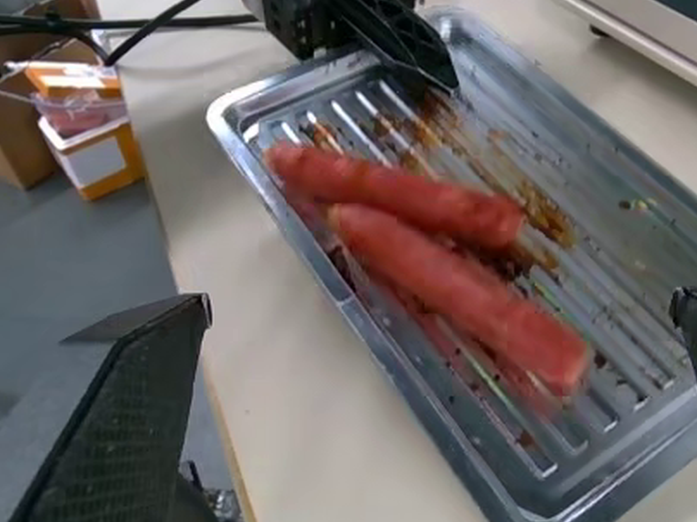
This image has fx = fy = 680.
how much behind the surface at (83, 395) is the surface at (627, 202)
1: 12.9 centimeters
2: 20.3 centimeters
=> 2
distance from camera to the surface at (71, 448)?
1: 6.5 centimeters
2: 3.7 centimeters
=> 1
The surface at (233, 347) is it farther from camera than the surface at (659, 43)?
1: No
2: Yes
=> 1
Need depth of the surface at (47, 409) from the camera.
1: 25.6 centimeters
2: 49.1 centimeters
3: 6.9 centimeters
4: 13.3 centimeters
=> 3
